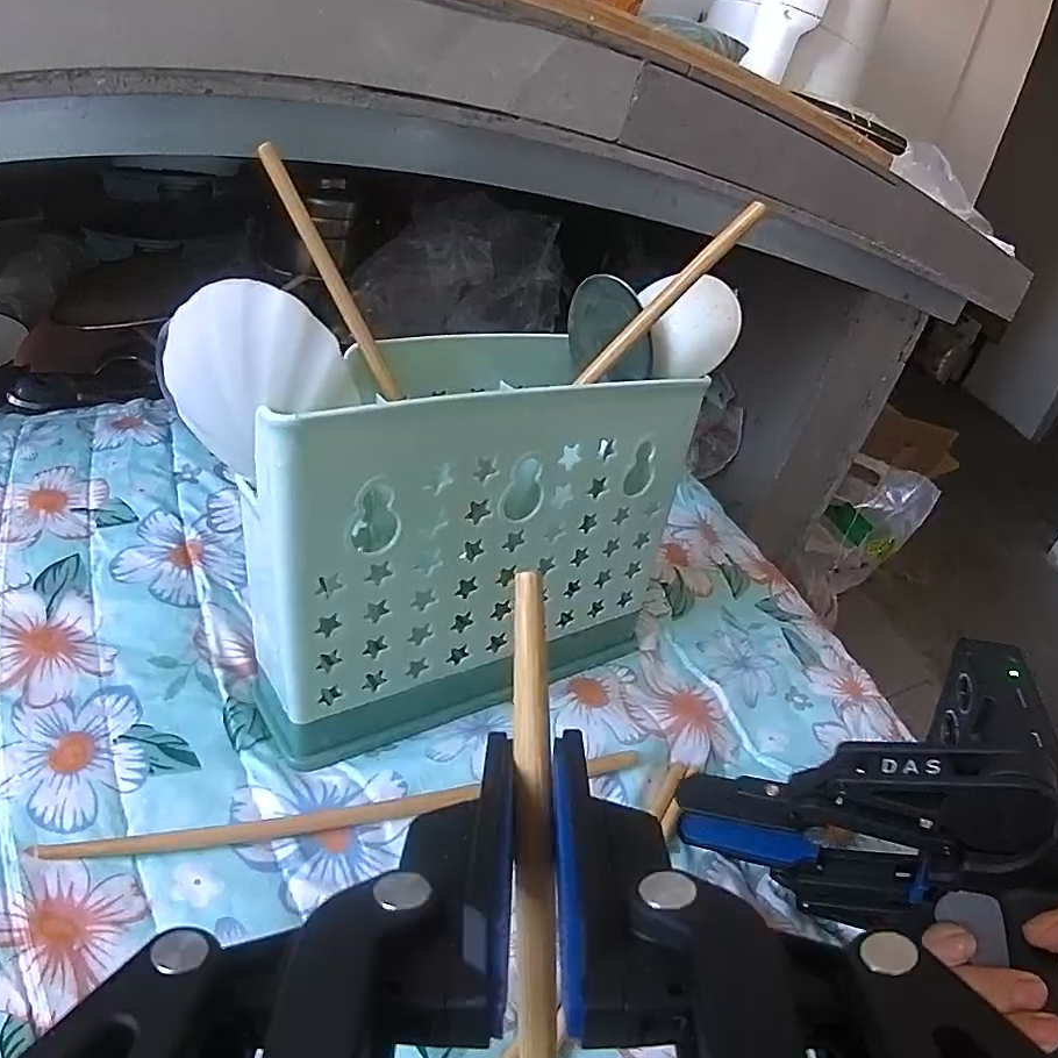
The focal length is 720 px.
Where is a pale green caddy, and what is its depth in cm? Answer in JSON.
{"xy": [469, 550], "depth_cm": 25.7}
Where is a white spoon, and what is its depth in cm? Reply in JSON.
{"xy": [695, 329], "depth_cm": 28.1}
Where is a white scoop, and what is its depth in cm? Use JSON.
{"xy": [248, 381], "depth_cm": 18.9}
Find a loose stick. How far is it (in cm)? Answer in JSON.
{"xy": [300, 829], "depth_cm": 23.4}
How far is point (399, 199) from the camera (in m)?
0.67
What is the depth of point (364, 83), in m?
0.28
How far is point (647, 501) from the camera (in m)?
0.30
